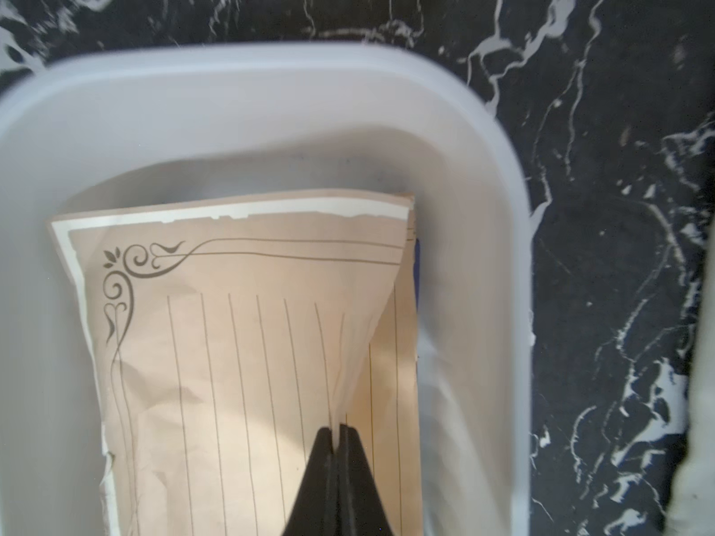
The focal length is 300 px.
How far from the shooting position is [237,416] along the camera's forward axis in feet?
0.375

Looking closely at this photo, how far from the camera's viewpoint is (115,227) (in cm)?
10.8

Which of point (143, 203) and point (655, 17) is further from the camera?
point (655, 17)

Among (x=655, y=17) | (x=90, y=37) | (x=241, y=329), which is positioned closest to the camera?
(x=241, y=329)

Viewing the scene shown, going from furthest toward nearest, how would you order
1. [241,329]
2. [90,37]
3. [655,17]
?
[655,17] > [90,37] > [241,329]

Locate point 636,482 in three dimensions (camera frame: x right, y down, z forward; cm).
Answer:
(15.1, 10.9, 17.1)

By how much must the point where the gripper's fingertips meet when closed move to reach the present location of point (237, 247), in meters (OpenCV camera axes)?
(-0.039, -0.059, 0.014)

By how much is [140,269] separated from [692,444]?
0.276m

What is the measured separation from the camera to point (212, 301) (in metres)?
0.110

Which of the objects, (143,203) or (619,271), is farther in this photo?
(619,271)

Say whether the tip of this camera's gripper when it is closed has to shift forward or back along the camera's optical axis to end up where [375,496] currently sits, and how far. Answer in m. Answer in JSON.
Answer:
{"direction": "back", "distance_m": 0.029}

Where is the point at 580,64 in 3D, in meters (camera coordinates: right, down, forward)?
(0.107, -0.092, 0.153)

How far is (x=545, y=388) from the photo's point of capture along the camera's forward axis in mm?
163

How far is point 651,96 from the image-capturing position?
6.16 inches

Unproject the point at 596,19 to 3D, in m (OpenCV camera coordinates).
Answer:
(0.113, -0.110, 0.152)

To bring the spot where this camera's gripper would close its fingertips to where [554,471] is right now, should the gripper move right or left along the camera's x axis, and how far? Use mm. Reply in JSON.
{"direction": "right", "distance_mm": 111}

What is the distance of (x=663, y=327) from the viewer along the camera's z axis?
0.166 metres

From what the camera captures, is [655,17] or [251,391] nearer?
[251,391]

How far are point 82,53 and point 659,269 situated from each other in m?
0.299

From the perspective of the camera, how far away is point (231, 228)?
10.8 cm

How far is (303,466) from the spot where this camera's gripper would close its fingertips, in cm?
3.6

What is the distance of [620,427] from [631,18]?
0.628ft

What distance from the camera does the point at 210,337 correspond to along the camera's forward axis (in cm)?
11.1

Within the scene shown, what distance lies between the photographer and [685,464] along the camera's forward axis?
0.168m

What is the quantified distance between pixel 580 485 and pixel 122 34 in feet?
1.031

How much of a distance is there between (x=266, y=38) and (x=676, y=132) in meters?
0.205

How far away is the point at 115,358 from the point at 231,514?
0.074 metres
